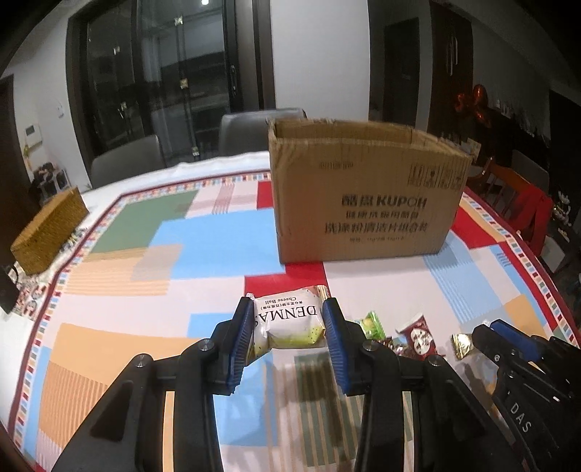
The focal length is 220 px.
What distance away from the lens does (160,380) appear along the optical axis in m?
0.060

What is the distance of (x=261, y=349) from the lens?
4.14 inches

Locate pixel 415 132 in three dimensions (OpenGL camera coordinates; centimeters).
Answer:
(20.3, 18.3, -28.1)

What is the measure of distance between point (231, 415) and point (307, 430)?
6.3 cm

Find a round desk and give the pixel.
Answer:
(120, 301)

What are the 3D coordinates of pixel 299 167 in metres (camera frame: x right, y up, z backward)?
(0.010, 0.071, -0.191)

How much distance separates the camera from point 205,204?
40.6cm

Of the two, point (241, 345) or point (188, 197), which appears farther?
point (188, 197)

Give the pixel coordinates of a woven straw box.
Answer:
(49, 231)

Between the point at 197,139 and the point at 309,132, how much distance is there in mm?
1378

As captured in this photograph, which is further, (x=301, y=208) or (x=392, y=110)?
(x=392, y=110)

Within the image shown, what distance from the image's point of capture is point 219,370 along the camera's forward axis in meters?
0.065

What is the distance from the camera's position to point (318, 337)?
11.0 cm

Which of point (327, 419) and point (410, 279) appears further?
point (410, 279)

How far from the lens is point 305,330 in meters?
0.109

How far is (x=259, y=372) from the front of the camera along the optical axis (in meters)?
0.177

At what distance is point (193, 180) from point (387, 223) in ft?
1.550

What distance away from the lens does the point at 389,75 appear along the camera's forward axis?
232.2cm

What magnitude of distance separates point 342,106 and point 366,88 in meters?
0.208
